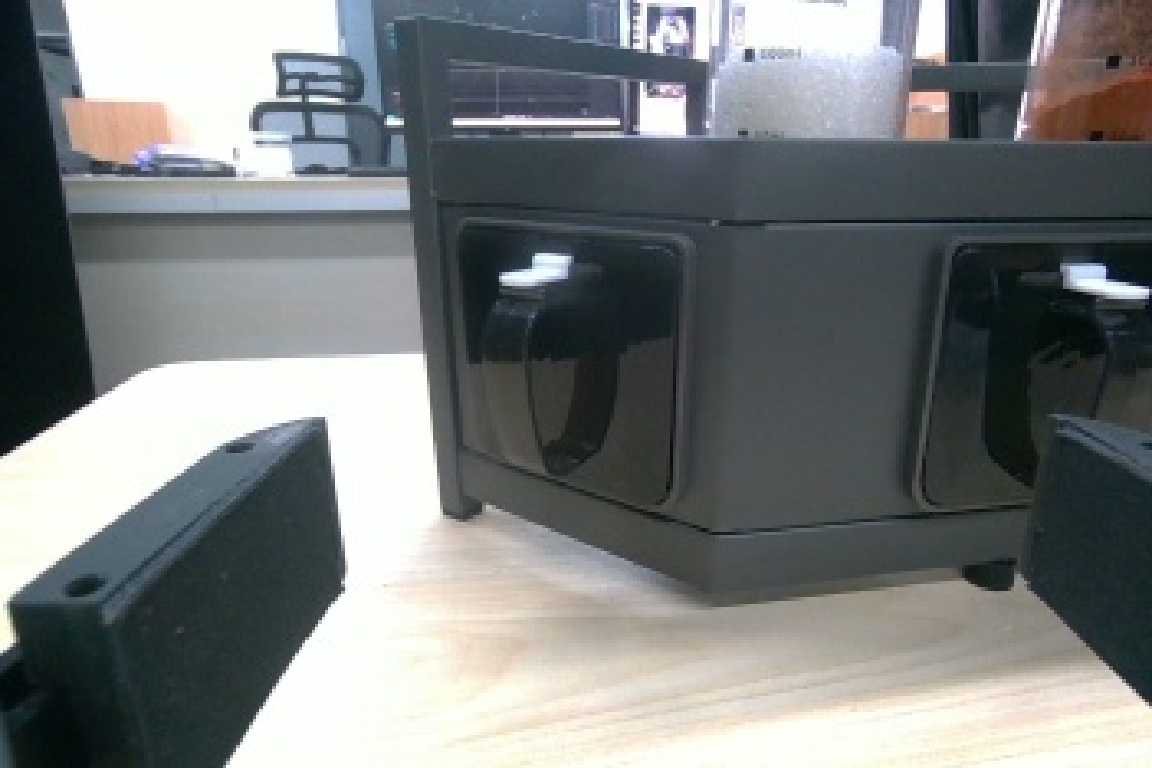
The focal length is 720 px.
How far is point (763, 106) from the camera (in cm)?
15.8
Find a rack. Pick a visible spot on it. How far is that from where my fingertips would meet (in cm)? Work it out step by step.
Where the fingertips would meet: pixel (670, 442), depth ≈ 11.4 cm
Rack: pixel (835, 346), depth ≈ 15.0 cm
Ahead = object depth − fingertip depth = 15.0 − 11.4 = 3.6 cm
Right of the fingertips ≈ 3.8 cm
Down from the fingertips ≈ -1.8 cm
Total distance = √(ahead² + right² + down²) = √(3.6² + 3.8² + (-1.8)²) = 5.5 cm
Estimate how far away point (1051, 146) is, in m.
0.149
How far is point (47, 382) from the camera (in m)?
0.977
